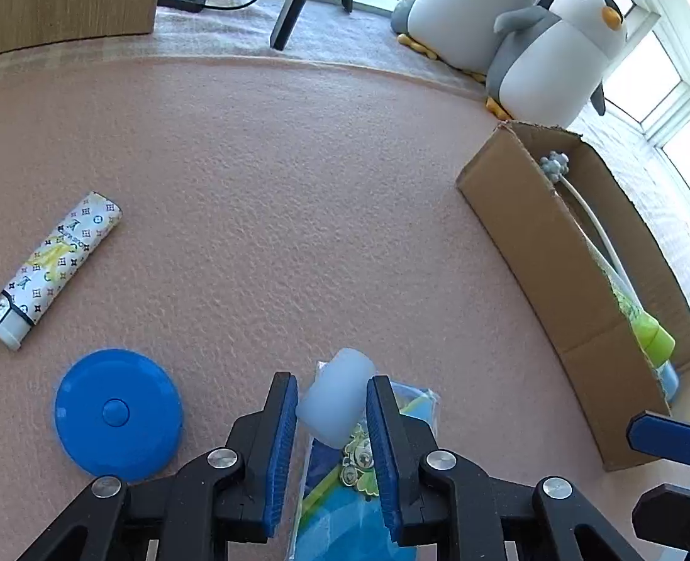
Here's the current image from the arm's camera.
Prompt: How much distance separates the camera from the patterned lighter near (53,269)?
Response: 0.128 m

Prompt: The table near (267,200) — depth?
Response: 0.204 m

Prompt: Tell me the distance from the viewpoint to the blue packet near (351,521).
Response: 0.134 m

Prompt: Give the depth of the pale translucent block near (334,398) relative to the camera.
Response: 0.119 m

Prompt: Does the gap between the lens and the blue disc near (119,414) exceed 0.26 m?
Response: nope

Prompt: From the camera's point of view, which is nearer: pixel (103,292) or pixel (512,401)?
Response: pixel (103,292)

